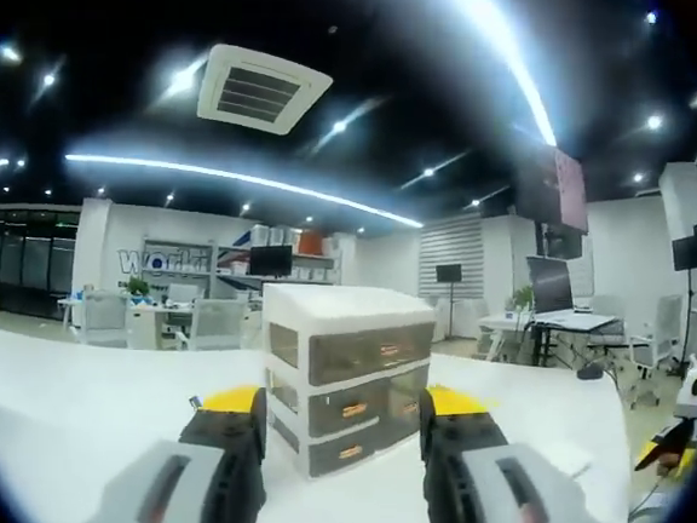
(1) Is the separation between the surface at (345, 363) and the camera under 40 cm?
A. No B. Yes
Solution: B
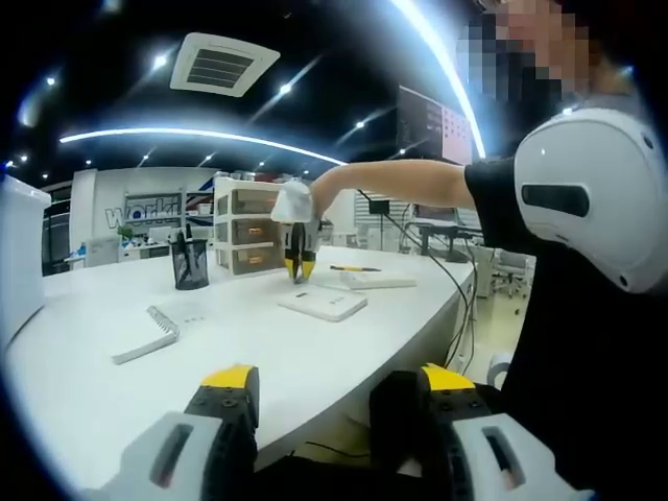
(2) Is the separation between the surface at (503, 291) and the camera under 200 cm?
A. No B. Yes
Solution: A
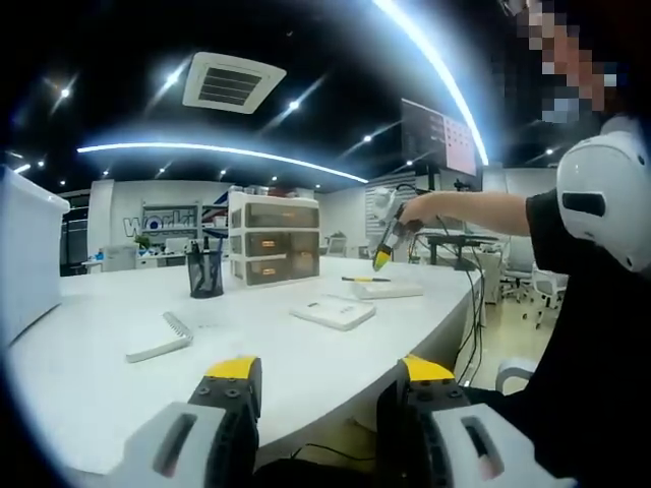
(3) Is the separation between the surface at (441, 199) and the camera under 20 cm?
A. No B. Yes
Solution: A
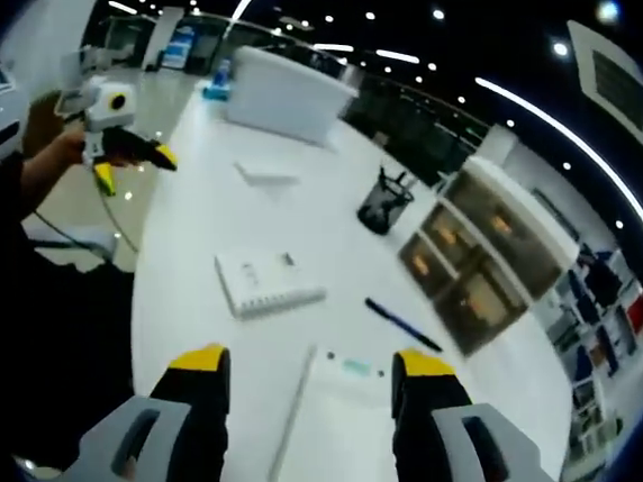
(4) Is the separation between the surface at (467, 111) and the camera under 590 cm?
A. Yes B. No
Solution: A
